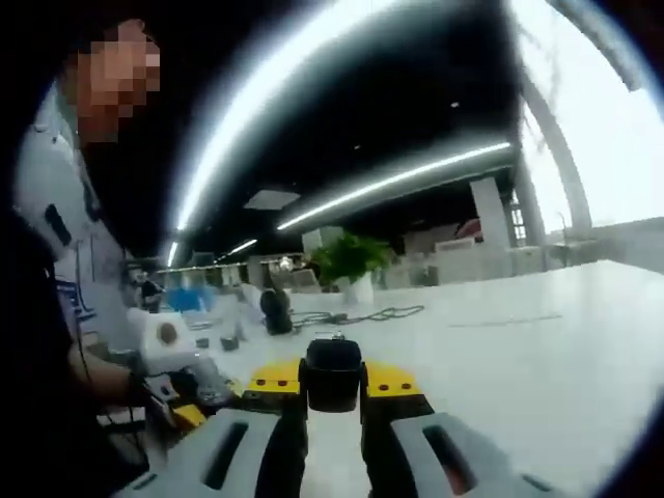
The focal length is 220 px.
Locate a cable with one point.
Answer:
(341, 319)

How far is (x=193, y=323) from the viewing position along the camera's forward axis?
811 millimetres

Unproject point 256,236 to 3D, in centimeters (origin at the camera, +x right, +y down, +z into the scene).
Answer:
(-211.8, -48.1, 514.5)

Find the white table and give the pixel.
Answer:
[540,342]

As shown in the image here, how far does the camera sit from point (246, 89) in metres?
1.442

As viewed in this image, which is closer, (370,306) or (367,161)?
(370,306)

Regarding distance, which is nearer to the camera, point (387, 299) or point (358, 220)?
point (387, 299)

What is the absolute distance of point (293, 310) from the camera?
974mm

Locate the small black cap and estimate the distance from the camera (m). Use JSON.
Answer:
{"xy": [332, 376], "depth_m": 0.088}

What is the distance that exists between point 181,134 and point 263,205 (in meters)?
2.458

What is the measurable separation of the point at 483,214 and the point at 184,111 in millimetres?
5432

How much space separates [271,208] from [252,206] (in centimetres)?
41.0

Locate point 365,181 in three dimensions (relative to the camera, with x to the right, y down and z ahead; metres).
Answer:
(0.442, -1.408, 3.980)

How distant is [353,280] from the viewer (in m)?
0.924

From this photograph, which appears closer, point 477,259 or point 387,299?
point 387,299

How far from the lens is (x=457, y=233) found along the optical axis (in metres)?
4.498

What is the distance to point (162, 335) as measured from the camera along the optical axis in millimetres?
160

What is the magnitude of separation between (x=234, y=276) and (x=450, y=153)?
5322mm

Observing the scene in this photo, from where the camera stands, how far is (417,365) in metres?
0.301

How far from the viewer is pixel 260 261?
5082 mm

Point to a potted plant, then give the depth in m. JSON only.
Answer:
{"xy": [354, 258], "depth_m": 0.890}
